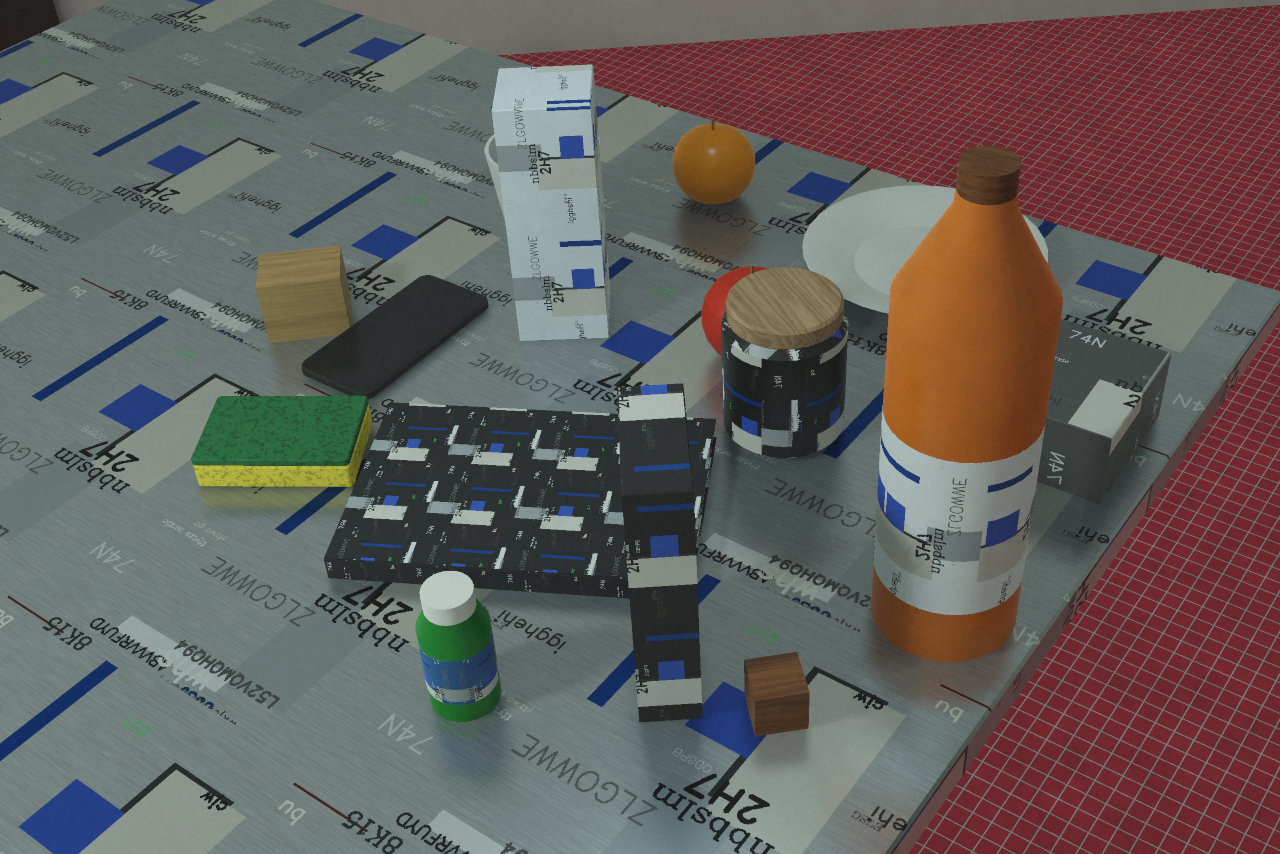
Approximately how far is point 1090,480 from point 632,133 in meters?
0.602

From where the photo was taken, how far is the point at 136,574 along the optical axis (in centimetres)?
101.1

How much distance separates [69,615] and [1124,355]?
0.710 metres

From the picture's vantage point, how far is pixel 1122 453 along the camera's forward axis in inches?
40.17

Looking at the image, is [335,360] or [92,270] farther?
[92,270]

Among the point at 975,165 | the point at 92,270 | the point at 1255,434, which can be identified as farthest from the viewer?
the point at 1255,434

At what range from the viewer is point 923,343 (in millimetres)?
786

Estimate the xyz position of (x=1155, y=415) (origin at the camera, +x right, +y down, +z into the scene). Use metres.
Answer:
(0.355, -0.008, 1.070)

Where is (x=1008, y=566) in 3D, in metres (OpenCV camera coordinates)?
(0.209, 0.079, 0.880)

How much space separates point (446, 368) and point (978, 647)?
1.515 feet

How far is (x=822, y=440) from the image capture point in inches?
41.68

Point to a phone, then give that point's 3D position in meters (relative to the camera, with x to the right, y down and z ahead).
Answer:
(394, 336), at (-0.188, -0.069, 1.188)

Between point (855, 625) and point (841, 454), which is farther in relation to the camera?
point (841, 454)

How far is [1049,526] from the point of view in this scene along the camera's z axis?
1002 millimetres

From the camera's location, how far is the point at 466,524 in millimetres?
1006

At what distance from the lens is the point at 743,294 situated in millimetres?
1032

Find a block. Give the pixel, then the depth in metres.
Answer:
[303, 294], 1.180 metres

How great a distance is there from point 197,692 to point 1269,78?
9.856 feet

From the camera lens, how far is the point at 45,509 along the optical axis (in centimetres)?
106.5
